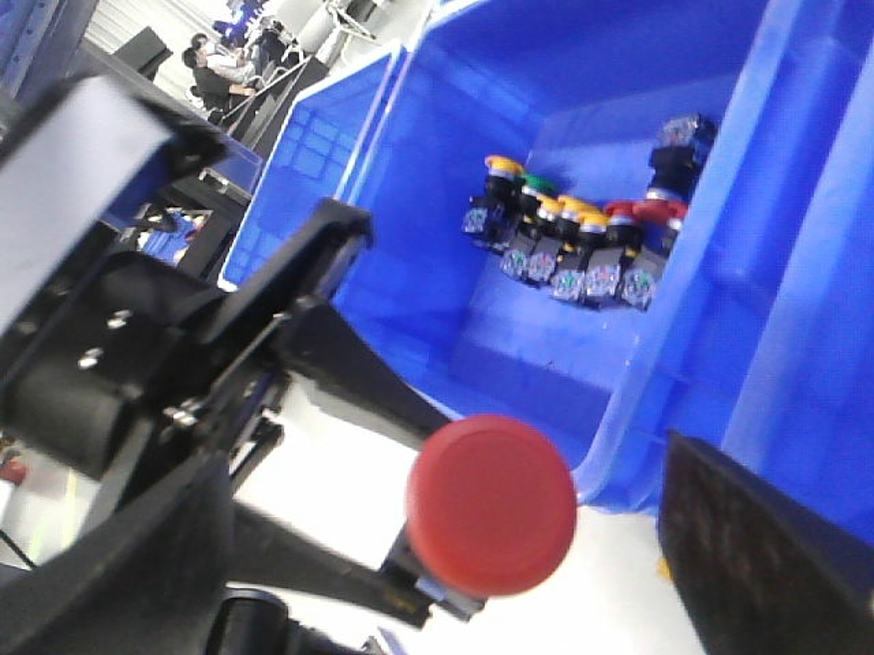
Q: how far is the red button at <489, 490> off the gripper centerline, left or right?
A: I need to move sideways to line up with the red button at <489, 490>, and the move is 0.9 cm to the right.
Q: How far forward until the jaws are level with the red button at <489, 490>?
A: Only counting the approach direction, the red button at <489, 490> is forward of the fingertip plane by 2.4 cm.
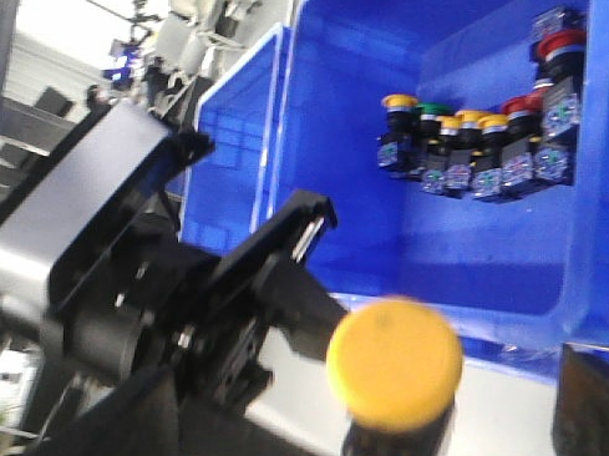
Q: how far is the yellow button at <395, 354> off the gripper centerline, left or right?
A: I need to move sideways to line up with the yellow button at <395, 354>, and the move is 0.8 cm to the right.
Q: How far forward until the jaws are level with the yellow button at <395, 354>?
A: Only counting the approach direction, the yellow button at <395, 354> is forward of the fingertip plane by 5.2 cm.
